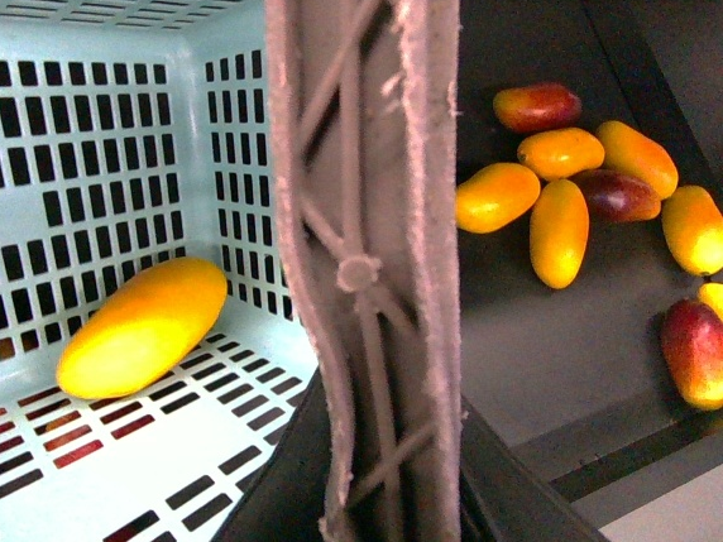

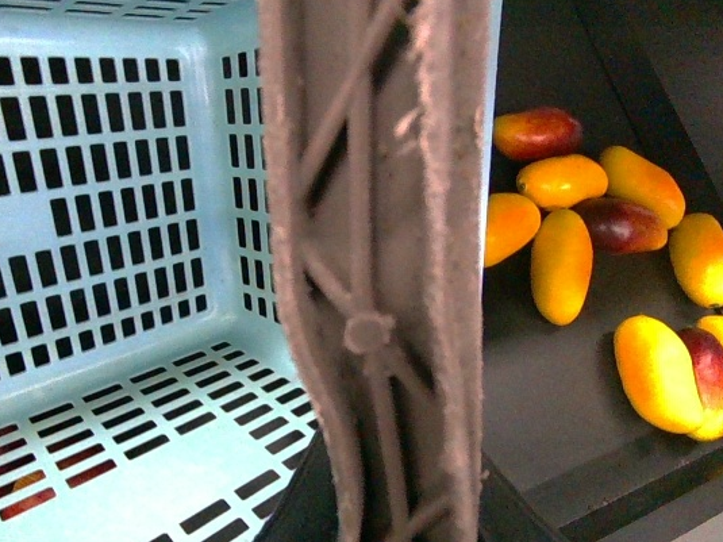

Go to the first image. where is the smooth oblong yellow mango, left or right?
left
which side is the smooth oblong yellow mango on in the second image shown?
right
